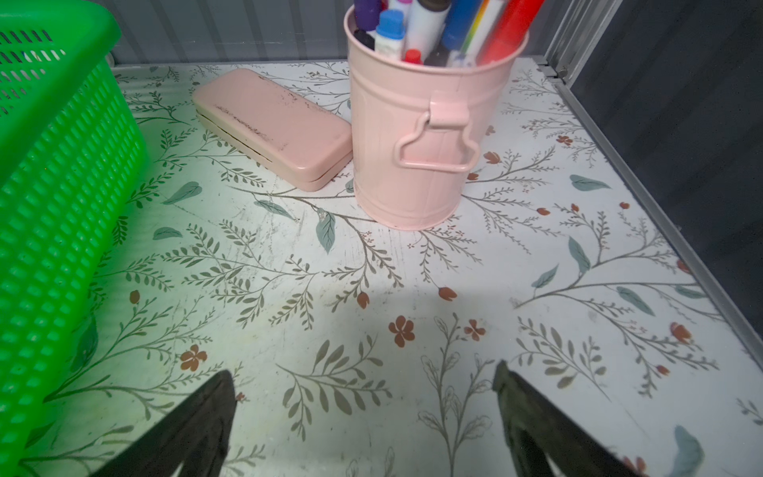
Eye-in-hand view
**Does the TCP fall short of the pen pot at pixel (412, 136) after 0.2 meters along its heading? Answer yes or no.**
no

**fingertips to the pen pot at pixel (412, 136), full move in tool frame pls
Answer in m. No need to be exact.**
It's 0.02 meters right, 0.07 meters up and 0.09 meters forward in the gripper's frame.

